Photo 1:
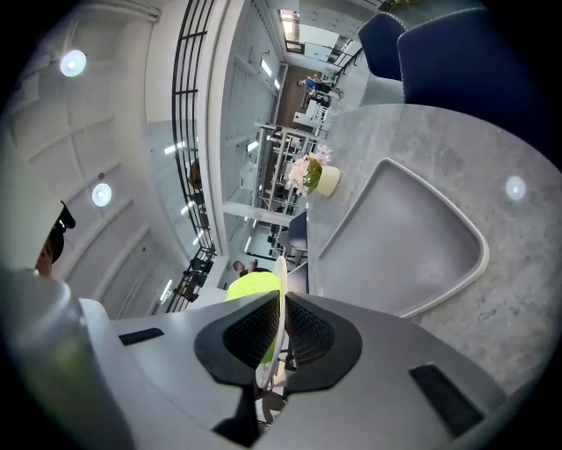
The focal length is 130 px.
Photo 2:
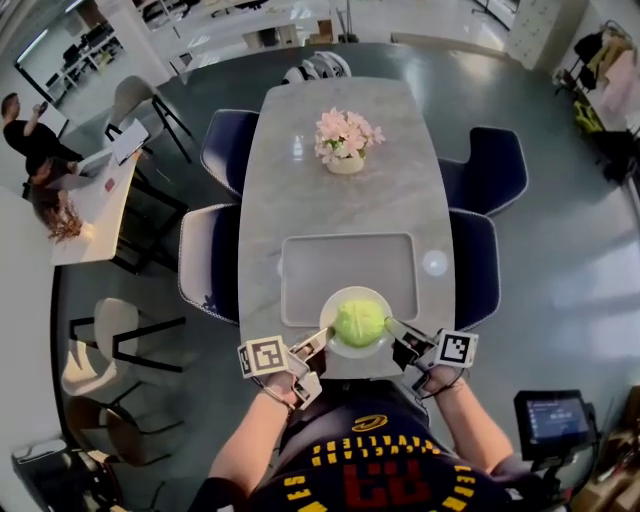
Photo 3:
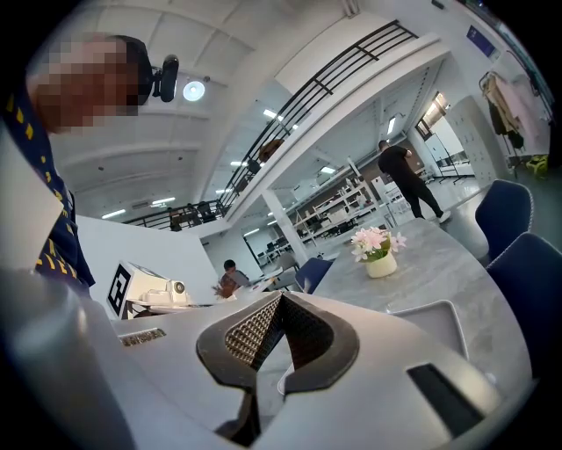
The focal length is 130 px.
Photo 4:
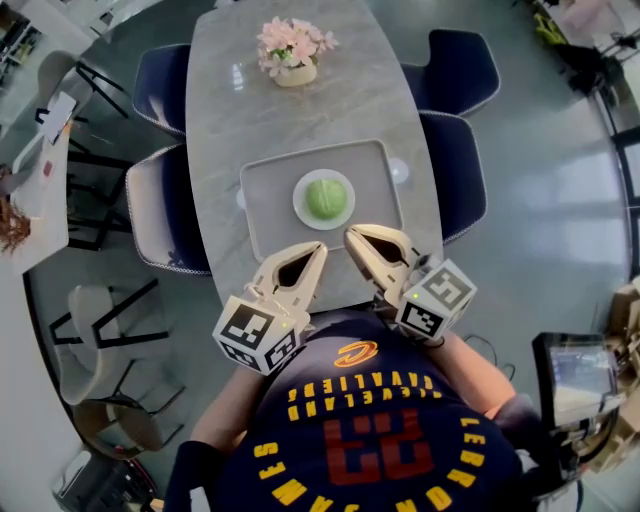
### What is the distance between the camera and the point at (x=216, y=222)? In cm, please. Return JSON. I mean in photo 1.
{"value_cm": 370.7}

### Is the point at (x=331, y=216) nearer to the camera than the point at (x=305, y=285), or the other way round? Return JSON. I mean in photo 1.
{"value": "point at (x=331, y=216)"}

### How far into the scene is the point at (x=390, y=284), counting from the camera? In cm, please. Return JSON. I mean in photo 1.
{"value_cm": 17.1}

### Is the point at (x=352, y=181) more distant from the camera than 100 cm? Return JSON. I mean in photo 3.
{"value": true}

